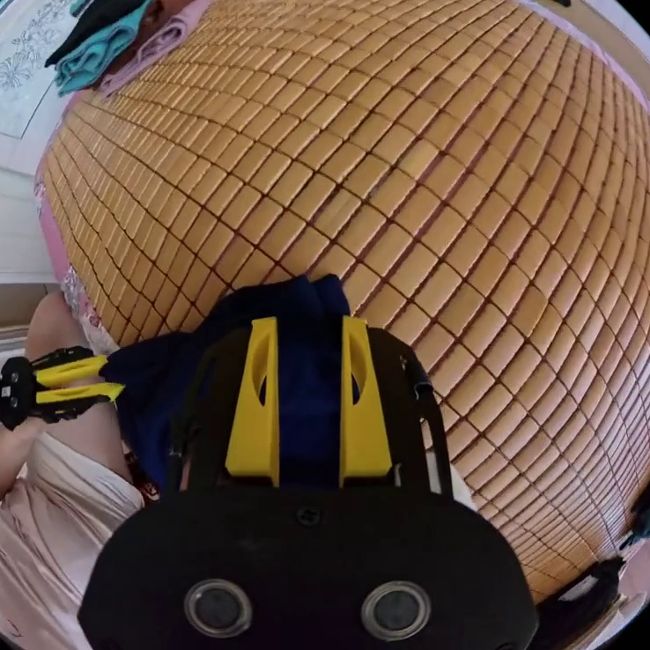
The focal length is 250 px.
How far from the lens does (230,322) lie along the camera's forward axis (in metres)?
0.195

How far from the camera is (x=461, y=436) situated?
7.09 inches

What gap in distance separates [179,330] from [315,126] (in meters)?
0.237

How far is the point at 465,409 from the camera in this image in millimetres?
179

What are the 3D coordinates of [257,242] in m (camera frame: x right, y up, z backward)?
(-0.057, 0.070, -0.199)

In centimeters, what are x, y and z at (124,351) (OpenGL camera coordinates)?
(-22.3, -3.2, -22.0)

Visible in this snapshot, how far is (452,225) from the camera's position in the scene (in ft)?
0.565

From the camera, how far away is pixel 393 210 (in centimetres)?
17.9

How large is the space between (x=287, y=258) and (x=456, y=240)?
13.6 cm

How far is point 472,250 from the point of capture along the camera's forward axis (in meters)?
0.171

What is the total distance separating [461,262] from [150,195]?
1.073ft

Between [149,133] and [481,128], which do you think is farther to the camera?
[149,133]

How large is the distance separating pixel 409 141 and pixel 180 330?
0.907 ft

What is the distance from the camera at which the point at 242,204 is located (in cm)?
19.8

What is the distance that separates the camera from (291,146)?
18.7 centimetres

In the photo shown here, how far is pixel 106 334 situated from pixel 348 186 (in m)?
0.348

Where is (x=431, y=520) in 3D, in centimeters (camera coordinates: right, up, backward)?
(2.5, -4.4, -4.3)

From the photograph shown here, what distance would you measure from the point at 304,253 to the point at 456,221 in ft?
0.412

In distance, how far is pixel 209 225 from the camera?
0.205 m
